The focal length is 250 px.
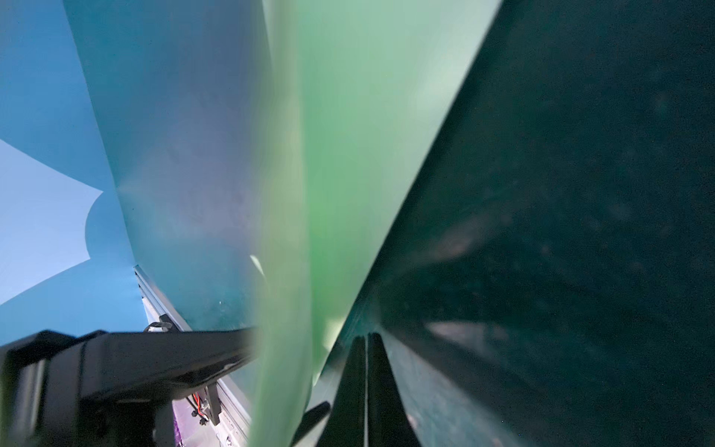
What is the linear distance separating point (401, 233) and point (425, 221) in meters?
0.011

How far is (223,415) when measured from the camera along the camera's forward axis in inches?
12.57

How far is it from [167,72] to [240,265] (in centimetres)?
14.6

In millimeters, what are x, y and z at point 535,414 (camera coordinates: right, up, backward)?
(51, -57, -73)

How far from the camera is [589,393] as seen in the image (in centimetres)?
6.4

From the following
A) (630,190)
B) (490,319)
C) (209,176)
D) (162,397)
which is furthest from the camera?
(209,176)

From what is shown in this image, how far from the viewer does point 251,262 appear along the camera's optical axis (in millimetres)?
170

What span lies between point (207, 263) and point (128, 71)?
0.674 feet

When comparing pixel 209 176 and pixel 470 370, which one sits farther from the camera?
pixel 209 176

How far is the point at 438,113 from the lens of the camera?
0.235 feet

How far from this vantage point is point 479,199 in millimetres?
70

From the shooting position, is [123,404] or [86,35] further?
[86,35]

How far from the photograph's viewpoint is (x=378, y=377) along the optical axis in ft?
0.236

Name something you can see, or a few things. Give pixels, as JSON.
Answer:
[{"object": "paper", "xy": [320, 193]}]

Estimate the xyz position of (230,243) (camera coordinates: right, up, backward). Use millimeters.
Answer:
(-95, -24, -185)

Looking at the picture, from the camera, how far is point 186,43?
0.515ft

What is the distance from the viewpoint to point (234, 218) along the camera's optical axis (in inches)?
6.72

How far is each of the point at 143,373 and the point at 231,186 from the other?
0.097 metres
